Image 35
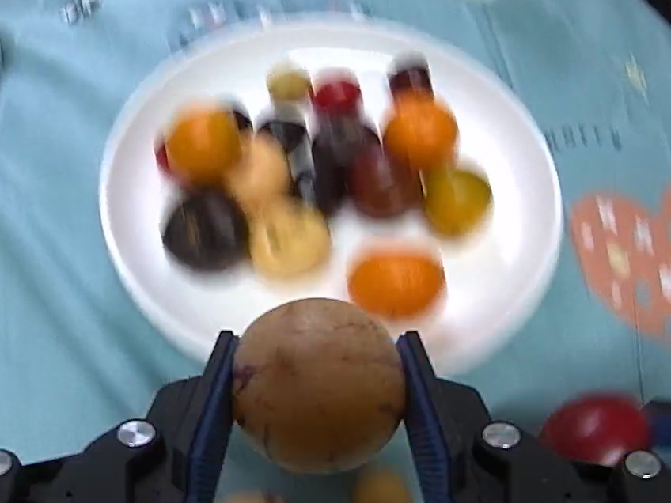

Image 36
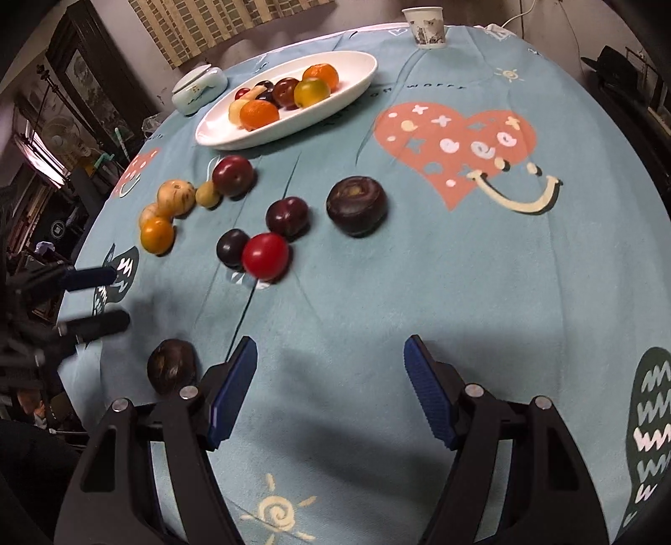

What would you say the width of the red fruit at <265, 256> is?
Around 3.1 centimeters
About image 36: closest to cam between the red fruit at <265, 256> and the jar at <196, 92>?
The red fruit
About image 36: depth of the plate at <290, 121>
Around 20.5 centimeters
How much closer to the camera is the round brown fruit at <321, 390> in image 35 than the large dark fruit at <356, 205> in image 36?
6.1 centimeters
